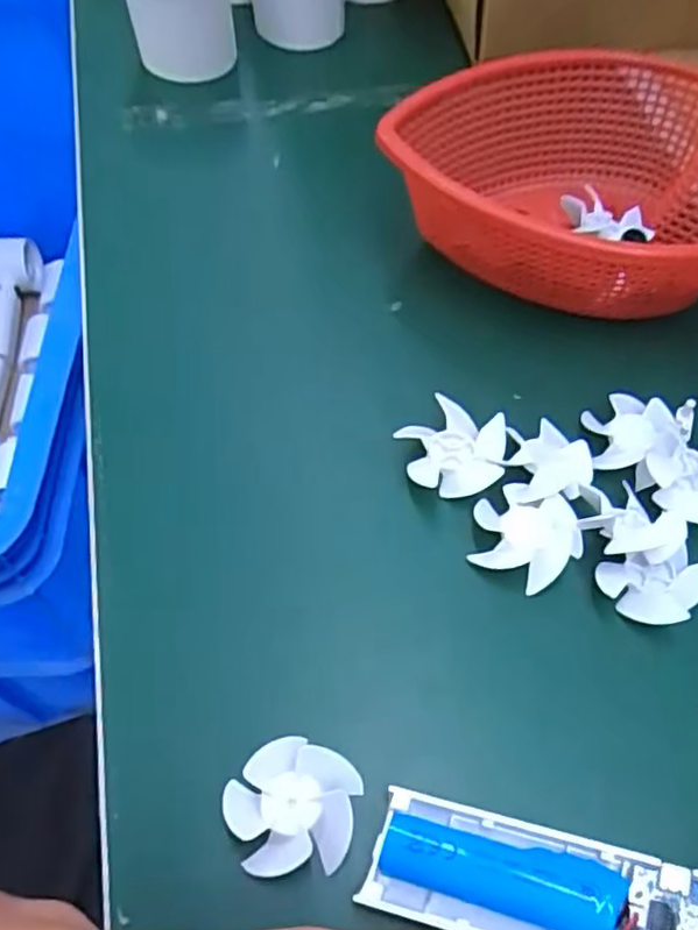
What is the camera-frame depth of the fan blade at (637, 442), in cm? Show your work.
Opposite edges: (580, 420), (693, 420)
Physical size across the view ≈ 4.4 cm
Size in the image = 693 - 580 = 113 px
Focal length ≈ 760 px
Depth = focal length × physical size / size in the image = 760 × 4.4 / 113 = 29.6 cm
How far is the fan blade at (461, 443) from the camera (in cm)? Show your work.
Opposite edges: (393, 437), (506, 437)
Physical size across the view ≈ 4.4 cm
Size in the image = 506 - 393 = 113 px
Depth = focal length × physical size / size in the image = 760 × 4.4 / 113 = 29.6 cm
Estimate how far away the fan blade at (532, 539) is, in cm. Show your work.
Opposite edges: (467, 556), (580, 556)
Physical size across the view ≈ 4.2 cm
Size in the image = 580 - 467 = 113 px
Depth = focal length × physical size / size in the image = 760 × 4.2 / 113 = 28.2 cm
